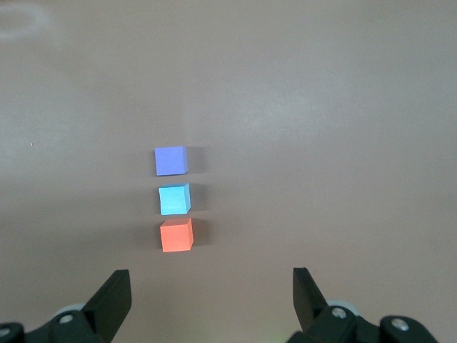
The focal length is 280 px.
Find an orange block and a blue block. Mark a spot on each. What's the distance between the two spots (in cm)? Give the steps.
Orange block: at (176, 234), depth ≈ 61.8 cm
Blue block: at (175, 196), depth ≈ 60.9 cm
Gap in the image plane ≈ 8.5 cm
Depth gap = 61.8 − 60.9 = 0.9 cm
Straight-line distance = √(gap in the image plane² + depth gap²) = √(8.5² + 0.9²) = 8.5 cm
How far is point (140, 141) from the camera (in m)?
0.65
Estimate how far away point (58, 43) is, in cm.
62.9
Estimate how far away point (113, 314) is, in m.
0.13
